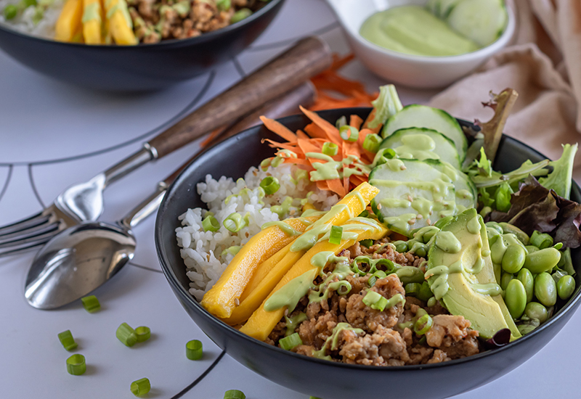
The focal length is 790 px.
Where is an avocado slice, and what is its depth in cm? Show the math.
Pixel: (470, 276)
Edge pixels: (449, 223), (490, 337)
Size in pixels = √((490 - 449)² + (337 - 223)²) = 121 px
Physical size ≈ 5.8 cm
Distance from the camera = focal length · physical size / size in pixels = 790 · 5.8 / 121 = 37.9 cm
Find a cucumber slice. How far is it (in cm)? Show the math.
Pixel: (429, 122)
Edge pixels: (393, 115), (465, 136)
Size in pixels = √((465 - 393)² + (136 - 115)²) = 75 px
Physical size ≈ 4.5 cm
Distance from the camera = focal length · physical size / size in pixels = 790 · 4.5 / 75 = 47.4 cm
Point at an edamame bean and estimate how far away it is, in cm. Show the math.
Pixel: (516, 298)
Edge pixels: (514, 278), (516, 318)
Size in pixels = √((516 - 514)² + (318 - 278)²) = 40 px
Physical size ≈ 1.9 cm
Distance from the camera = focal length · physical size / size in pixels = 790 · 1.9 / 40 = 37.5 cm
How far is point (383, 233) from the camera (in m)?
0.41
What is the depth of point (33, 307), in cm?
45.2
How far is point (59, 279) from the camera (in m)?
0.46
